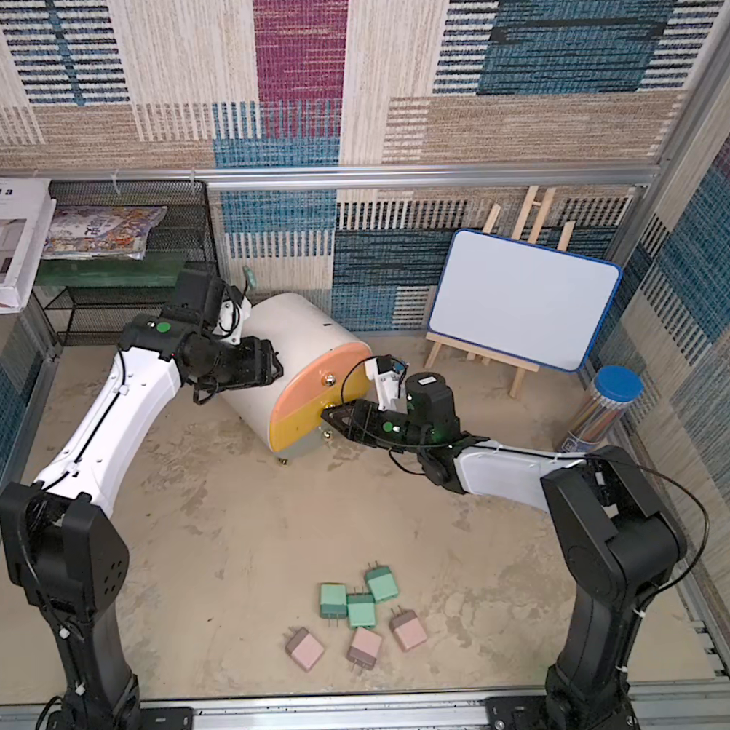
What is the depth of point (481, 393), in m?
1.121
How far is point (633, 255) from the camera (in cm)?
107.9
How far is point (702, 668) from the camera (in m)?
0.819
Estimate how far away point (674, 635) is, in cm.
84.2
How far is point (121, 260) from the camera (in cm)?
83.1
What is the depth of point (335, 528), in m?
0.949
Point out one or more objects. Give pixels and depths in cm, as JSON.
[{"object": "green plug cube one", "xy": [383, 586], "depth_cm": 86.5}, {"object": "green plug cube two", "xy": [333, 603], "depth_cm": 84.3}, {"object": "blue lid pencil canister", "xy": [616, 387], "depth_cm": 87.6}, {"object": "green plug cube three", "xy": [361, 605], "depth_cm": 84.6}, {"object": "colourful snack bag", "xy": [76, 230], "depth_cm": 86.0}, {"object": "white board on easel", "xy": [545, 307], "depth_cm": 98.9}]
